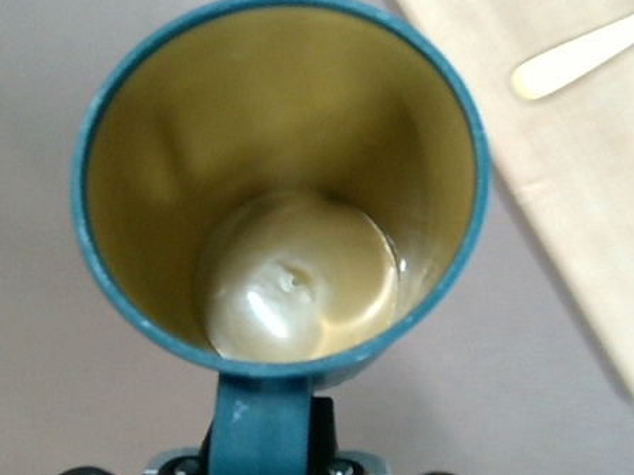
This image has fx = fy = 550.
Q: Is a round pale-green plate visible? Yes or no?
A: No.
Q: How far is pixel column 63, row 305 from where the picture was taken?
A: About 0.345 m.
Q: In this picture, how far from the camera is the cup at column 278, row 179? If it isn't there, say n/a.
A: About 0.187 m.
